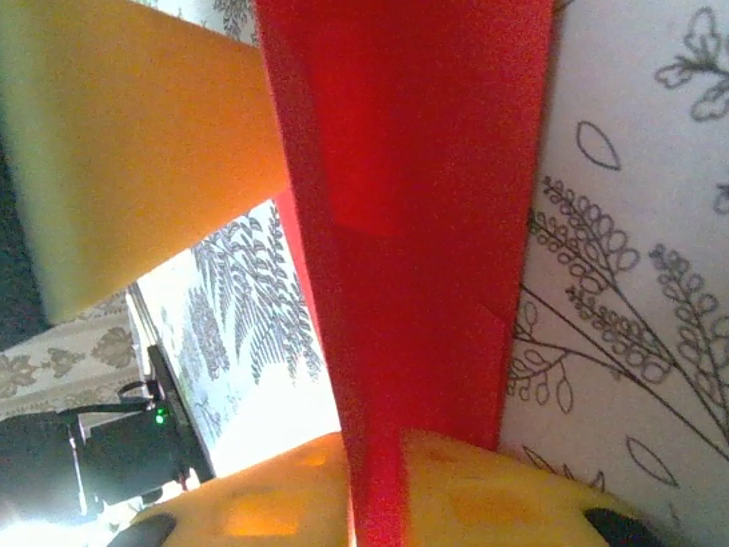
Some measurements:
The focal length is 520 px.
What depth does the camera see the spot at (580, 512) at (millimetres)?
63
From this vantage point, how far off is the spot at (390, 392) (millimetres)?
88
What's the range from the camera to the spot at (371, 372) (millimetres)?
86
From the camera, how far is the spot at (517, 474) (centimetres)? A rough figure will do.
7
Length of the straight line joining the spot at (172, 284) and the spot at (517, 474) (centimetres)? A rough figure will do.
30
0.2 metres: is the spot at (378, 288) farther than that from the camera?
No.
